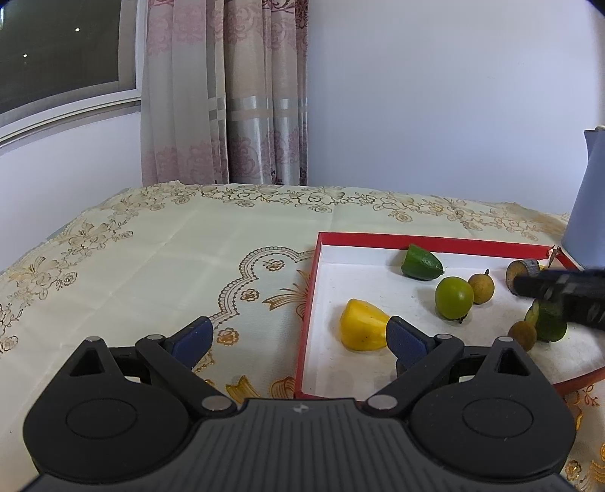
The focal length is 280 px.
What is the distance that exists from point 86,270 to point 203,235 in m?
0.166

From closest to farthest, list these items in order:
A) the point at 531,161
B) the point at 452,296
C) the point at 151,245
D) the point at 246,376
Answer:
the point at 246,376
the point at 452,296
the point at 151,245
the point at 531,161

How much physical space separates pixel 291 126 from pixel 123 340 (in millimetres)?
936

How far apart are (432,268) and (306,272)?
12.6cm

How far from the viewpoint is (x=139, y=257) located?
31.0 cm

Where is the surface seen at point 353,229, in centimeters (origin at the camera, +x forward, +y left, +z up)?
(36.3, -6.9, 2.8)

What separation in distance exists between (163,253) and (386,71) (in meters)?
1.025

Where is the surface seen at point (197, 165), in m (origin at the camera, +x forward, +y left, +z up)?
(0.713, 0.282, 0.234)

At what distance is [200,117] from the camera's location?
678mm

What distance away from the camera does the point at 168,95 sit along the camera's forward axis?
619 mm

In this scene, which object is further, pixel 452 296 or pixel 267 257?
pixel 267 257

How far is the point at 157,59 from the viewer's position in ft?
1.862

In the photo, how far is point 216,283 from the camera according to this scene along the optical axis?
0.270m

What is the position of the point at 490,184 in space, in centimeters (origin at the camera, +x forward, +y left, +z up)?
(86.7, -71.4, 25.1)

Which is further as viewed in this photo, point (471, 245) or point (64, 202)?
point (64, 202)

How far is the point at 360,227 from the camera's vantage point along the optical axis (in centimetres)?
36.6

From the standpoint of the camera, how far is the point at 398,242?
0.932 feet

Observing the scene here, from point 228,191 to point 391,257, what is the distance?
0.340m

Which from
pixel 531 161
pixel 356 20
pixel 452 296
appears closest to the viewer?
pixel 452 296

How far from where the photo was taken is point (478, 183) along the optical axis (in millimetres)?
892

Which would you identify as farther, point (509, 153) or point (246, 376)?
point (509, 153)

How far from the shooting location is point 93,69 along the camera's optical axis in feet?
1.757

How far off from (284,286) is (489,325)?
0.196 m
